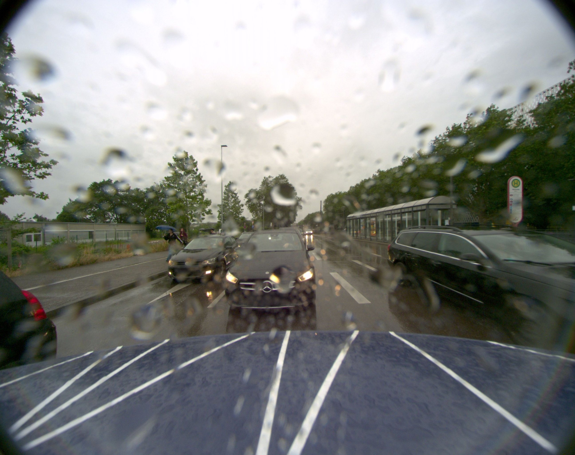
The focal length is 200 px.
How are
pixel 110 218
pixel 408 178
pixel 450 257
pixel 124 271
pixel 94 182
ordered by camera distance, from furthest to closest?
pixel 110 218 > pixel 94 182 > pixel 408 178 > pixel 124 271 > pixel 450 257

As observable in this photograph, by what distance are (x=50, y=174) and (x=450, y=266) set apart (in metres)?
13.2

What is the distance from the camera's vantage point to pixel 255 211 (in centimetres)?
6045

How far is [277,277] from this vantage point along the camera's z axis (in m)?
3.49

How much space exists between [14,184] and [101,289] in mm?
6608

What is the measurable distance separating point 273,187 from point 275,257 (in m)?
56.2

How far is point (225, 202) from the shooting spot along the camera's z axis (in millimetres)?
30745

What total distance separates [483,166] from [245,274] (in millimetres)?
44560

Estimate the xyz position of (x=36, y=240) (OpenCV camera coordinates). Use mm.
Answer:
(-39256, 1738, 31378)

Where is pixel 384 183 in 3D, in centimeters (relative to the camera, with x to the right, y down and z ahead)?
(2406, -1155, 5062)

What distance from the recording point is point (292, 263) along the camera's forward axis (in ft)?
13.4

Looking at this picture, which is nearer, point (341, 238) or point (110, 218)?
point (341, 238)

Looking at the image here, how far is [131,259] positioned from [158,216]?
50301 mm

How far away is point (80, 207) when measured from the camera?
5360cm

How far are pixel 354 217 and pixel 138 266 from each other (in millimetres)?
22447

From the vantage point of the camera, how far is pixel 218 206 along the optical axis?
1202 inches

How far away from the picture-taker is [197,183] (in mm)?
19475

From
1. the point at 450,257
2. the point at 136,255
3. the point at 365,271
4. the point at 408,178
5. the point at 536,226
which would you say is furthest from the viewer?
the point at 536,226

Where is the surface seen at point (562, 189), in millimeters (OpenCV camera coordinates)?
(35149, -5197, 25885)

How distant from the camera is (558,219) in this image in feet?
114

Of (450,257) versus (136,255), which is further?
(136,255)

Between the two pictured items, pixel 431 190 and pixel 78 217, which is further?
pixel 78 217

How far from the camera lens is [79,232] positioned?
3784 centimetres
